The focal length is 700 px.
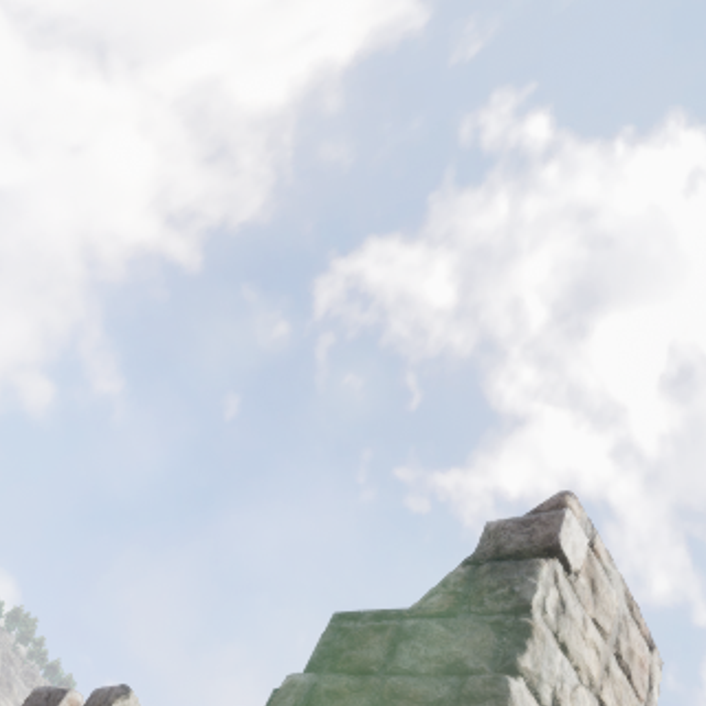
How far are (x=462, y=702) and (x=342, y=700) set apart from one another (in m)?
0.68

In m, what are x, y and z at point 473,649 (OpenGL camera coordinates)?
(0.55, -1.43, -3.29)

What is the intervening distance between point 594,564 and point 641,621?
582 mm

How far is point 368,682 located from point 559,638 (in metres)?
0.95

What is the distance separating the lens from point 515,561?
3694 mm

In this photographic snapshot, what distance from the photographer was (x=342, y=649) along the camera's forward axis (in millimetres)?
3750

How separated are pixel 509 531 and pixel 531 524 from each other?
0.12 metres

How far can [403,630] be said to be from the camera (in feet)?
12.0

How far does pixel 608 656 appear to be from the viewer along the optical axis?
3726 mm

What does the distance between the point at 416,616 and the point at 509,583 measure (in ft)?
1.70

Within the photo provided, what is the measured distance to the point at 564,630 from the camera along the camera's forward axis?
11.3ft

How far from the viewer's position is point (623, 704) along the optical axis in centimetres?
370

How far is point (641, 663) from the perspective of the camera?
401 centimetres

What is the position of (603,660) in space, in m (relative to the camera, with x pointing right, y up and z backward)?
(1.26, -1.62, -3.67)

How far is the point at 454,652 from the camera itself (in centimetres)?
334

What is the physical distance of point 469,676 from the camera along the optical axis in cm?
316

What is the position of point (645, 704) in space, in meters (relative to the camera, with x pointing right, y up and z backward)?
(1.57, -1.97, -3.91)
